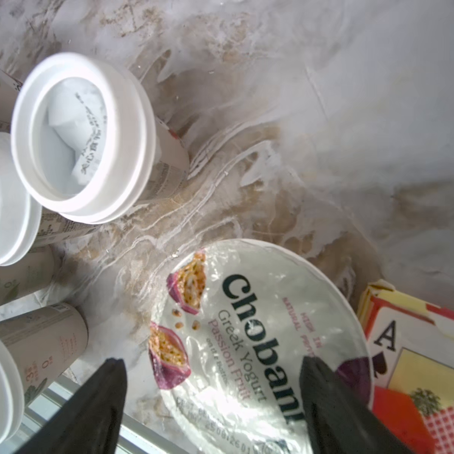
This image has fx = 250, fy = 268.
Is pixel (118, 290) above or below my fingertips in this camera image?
Above
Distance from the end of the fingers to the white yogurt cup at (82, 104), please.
About 12.4 centimeters
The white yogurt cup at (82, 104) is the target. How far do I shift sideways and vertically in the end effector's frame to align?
Left by 6.4 centimeters; up by 8.2 centimeters
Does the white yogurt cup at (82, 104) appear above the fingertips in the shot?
Yes
